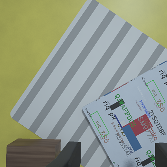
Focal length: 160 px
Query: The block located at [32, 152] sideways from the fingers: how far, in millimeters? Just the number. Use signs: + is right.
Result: -108
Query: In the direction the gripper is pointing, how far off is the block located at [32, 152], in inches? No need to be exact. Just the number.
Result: 3
